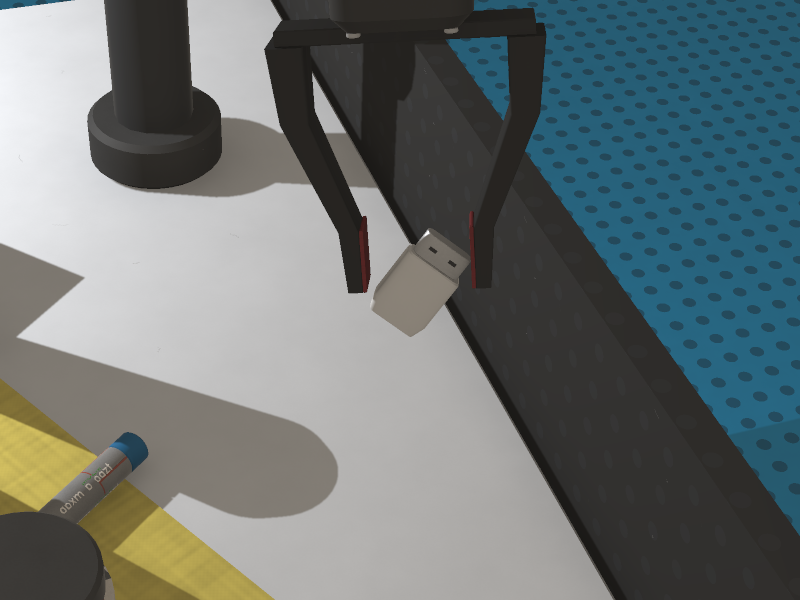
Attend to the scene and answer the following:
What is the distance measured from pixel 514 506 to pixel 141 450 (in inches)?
8.01

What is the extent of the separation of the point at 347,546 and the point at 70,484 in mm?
148

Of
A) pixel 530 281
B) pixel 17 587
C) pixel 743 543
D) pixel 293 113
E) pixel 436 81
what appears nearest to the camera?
pixel 293 113

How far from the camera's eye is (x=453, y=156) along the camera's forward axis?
0.94 m

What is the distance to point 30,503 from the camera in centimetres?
83.1

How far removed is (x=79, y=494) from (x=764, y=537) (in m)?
0.35

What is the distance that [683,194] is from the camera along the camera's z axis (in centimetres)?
250.5

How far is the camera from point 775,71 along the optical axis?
110.58 inches

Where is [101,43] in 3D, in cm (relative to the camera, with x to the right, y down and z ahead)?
(-22.8, -19.6, 119.9)

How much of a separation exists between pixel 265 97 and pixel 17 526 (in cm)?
56.0

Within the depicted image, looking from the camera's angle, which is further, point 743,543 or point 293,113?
point 743,543

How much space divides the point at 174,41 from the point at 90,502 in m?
0.33

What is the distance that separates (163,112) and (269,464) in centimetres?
28.9

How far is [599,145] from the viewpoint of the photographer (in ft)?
8.54

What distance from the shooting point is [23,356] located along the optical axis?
0.92m

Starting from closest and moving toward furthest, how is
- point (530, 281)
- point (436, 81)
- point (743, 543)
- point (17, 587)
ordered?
point (17, 587)
point (743, 543)
point (530, 281)
point (436, 81)

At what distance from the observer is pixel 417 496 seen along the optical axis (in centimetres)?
84.8

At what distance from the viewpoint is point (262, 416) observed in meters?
0.89

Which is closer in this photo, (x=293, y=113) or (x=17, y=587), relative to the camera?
(x=293, y=113)

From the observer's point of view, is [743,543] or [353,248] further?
[743,543]

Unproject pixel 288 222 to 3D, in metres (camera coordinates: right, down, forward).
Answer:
(-0.073, -0.051, 1.033)

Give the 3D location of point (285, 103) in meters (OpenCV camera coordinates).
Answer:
(-0.041, -0.071, 0.564)

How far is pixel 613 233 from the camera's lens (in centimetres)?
241.8
